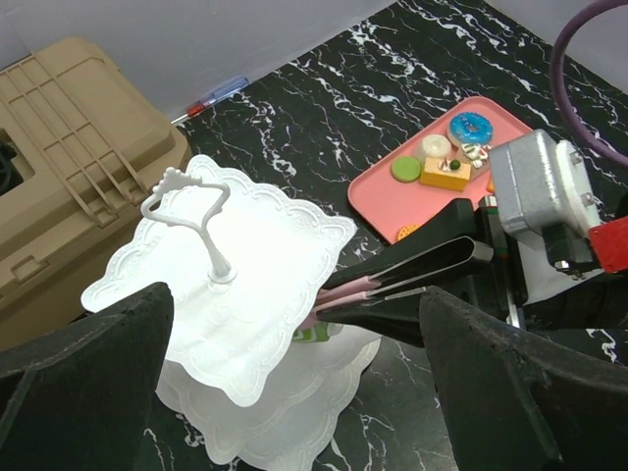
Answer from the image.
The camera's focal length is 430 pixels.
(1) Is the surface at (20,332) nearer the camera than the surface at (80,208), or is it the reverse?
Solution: surface at (80,208)
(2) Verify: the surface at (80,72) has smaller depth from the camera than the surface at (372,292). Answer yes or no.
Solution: no
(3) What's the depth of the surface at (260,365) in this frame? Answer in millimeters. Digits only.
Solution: 265
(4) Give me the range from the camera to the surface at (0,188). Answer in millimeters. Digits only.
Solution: 384
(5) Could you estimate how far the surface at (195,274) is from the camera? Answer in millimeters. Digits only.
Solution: 305
